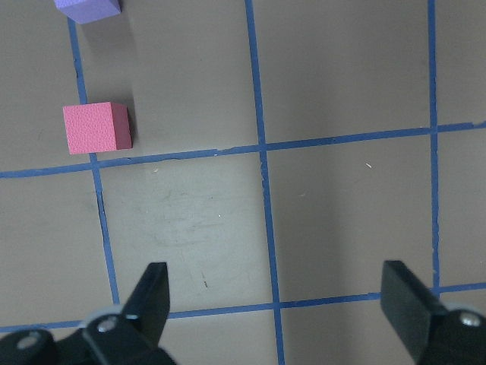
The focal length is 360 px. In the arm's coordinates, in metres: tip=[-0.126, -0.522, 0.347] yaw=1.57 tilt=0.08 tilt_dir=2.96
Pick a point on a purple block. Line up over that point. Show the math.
Purple block: at (83, 11)
Spot straight below the gripper: (259, 177)
Offset right in the picture: about -0.217 m
Offset up in the picture: about 0.215 m
Picture right, in the arm's axes = (cos(yaw), sin(yaw)) = (cos(1.57), sin(1.57)) = (0.001, 1.000)
Picture up, in the arm's axes = (-sin(yaw), cos(yaw)) = (-1.000, 0.001)
Move = offset right * picture right + offset up * picture up = -0.217 * (0.001, 1.000) + 0.215 * (-1.000, 0.001) = (-0.215, -0.217) m
Goal = tip + move = (-0.126, -0.522) + (-0.215, -0.217) = (-0.341, -0.739) m
Distance to move = sqrt((-0.215)^2 + (-0.217)^2) = 0.305 m
Lined up already (within 0.02 m)? 0.305 >= 0.02, so no
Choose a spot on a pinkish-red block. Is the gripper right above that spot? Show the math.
Pinkish-red block: at (96, 127)
Spot straight below the gripper: (259, 177)
Offset right in the picture: about -0.201 m
Offset up in the picture: about 0.071 m
Picture right, in the arm's axes = (cos(yaw), sin(yaw)) = (cos(1.57), sin(1.57)) = (0.001, 1.000)
Picture up, in the arm's axes = (-sin(yaw), cos(yaw)) = (-1.000, 0.001)
Move = offset right * picture right + offset up * picture up = -0.201 * (0.001, 1.000) + 0.071 * (-1.000, 0.001) = (-0.071, -0.201) m
Goal = tip + move = (-0.126, -0.522) + (-0.071, -0.201) = (-0.197, -0.723) m
Distance to move = sqrt((-0.071)^2 + (-0.201)^2) = 0.213 m
Lined up (within 0.02 m)? 0.213 >= 0.02, so no
